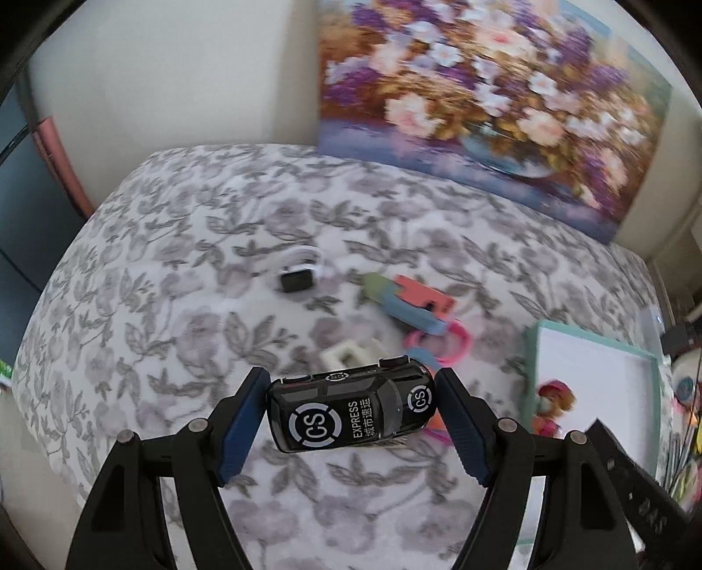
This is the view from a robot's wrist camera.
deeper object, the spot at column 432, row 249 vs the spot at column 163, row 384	the spot at column 432, row 249
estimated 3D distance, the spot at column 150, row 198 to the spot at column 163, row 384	38.3 cm
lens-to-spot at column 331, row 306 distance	27.8 cm
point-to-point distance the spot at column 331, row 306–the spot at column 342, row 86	34.4 cm
